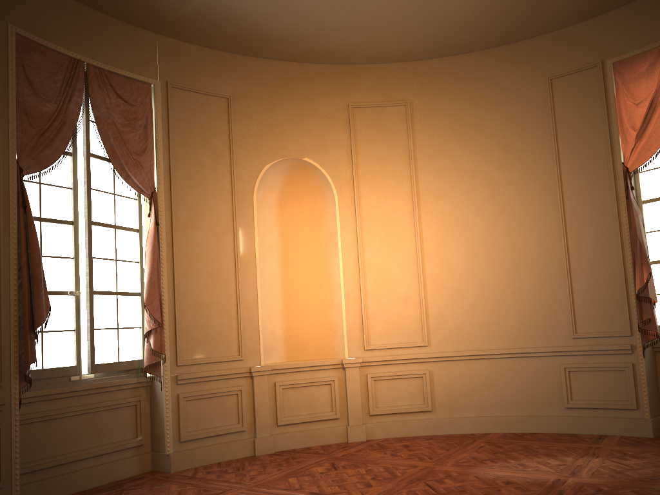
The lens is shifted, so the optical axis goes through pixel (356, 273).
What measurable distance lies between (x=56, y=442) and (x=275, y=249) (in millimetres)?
2953

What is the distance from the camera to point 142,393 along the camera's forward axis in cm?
545

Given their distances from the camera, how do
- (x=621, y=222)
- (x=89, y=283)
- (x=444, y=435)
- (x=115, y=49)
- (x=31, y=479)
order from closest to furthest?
(x=31, y=479), (x=89, y=283), (x=115, y=49), (x=621, y=222), (x=444, y=435)

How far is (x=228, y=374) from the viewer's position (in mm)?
5744

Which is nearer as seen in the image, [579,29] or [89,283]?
[89,283]

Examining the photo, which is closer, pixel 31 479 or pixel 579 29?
pixel 31 479

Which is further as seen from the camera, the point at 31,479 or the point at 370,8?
the point at 370,8

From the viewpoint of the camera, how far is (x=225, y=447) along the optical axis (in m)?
5.63

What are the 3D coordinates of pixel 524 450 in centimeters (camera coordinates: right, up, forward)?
(154, -162, 525)

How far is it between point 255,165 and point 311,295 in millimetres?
1610

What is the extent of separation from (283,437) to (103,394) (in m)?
1.83

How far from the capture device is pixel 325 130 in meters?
6.50

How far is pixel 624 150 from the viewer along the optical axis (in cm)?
569

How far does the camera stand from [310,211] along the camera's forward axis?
6.74 m

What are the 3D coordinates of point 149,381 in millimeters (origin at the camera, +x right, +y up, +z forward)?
(-1991, -1038, 5493)

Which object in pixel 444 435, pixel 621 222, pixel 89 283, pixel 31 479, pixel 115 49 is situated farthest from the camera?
pixel 444 435

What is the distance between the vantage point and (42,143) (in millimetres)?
4608

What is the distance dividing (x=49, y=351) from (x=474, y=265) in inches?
167

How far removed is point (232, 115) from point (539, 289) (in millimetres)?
3762

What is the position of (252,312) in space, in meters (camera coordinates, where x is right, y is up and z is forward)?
(-1.09, -0.41, 5.97)

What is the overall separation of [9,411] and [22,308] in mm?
759

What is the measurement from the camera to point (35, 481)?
14.9ft

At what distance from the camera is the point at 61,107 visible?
4773 mm
